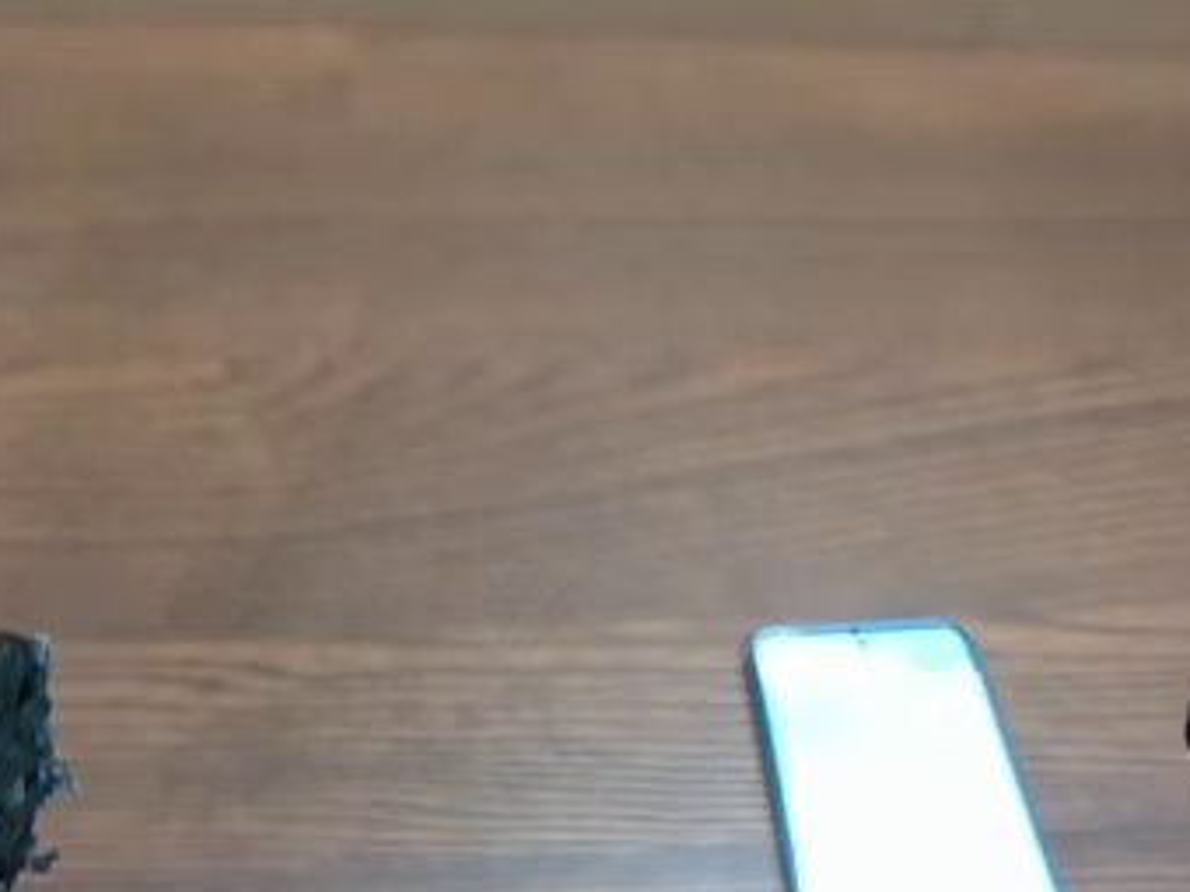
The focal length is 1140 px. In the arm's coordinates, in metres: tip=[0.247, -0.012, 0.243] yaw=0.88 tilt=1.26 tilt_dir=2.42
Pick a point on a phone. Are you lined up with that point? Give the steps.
Phone: at (911, 830)
Going straight down, the gripper lands: below the image
Offset right in the image ~ 0.118 m
Offset up in the image ~ 0.085 m
Image right, in the arm's axes = (cos(yaw), sin(yaw)) = (cos(0.88), sin(0.88)) = (0.637, 0.771)
Image up, in the arm's axes = (-sin(yaw), cos(yaw)) = (-0.771, 0.637)
Move = offset right * image right + offset up * image up = 0.118 * (0.637, 0.771) + 0.085 * (-0.771, 0.637) = (0.010, 0.145) m
New position = tip + move = (0.247, -0.012) + (0.010, 0.145) = (0.257, 0.133) m
Distance to move = sqrt(0.010**2 + 0.145**2) = 0.145 m
Lined up (within 0.02 m)? 0.145 >= 0.02, so no
